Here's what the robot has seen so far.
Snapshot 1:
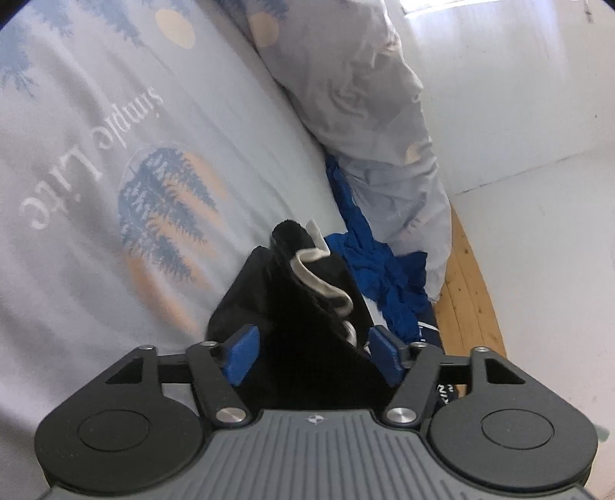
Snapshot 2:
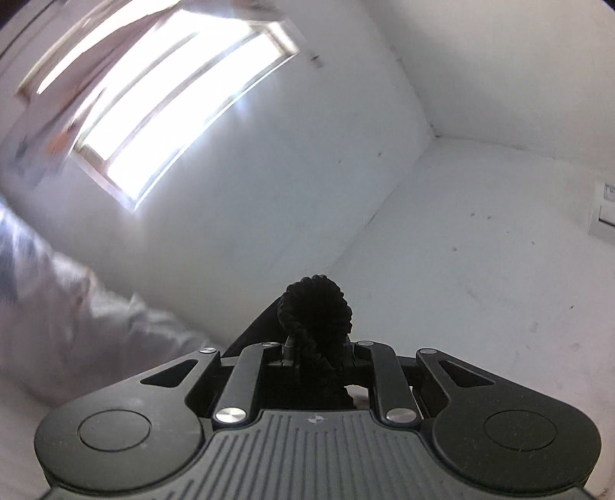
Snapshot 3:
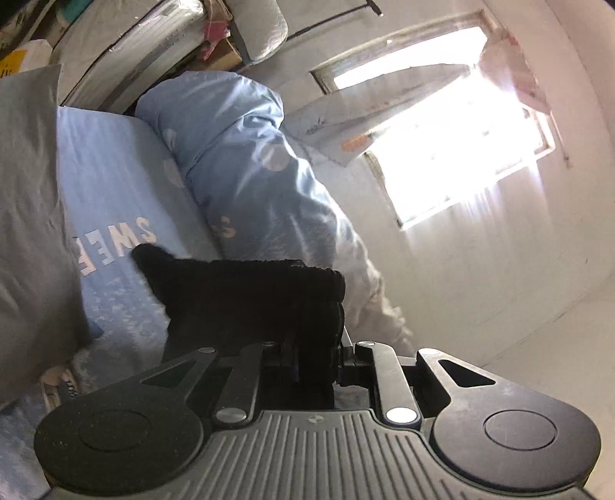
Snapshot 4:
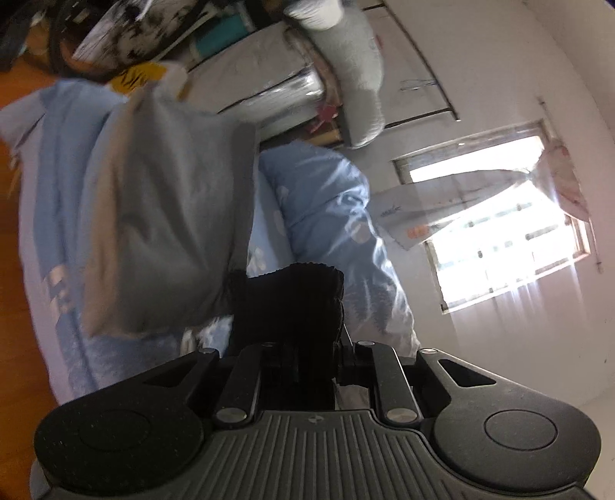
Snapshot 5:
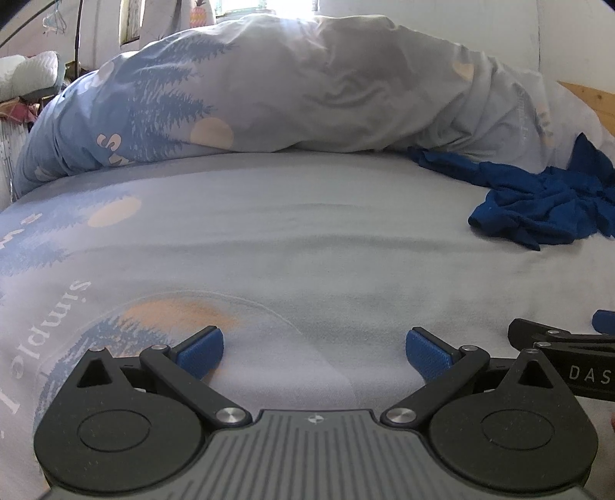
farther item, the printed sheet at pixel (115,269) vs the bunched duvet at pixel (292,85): bunched duvet
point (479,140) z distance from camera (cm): 53.6
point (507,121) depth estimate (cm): 51.2
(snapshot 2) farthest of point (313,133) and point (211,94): point (313,133)
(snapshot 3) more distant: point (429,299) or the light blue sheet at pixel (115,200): point (429,299)
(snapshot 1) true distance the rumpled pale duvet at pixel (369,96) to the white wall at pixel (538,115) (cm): 132.8
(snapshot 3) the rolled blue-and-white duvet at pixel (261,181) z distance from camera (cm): 67.4
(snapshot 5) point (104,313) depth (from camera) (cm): 15.3
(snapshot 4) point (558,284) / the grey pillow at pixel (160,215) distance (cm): 193.7
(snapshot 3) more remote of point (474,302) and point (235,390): point (474,302)
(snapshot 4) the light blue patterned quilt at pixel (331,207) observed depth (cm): 91.8
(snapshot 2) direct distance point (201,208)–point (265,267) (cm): 45.8
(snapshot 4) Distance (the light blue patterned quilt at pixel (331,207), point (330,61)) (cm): 59.2
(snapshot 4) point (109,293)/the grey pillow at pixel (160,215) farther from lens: grey pillow at pixel (160,215)
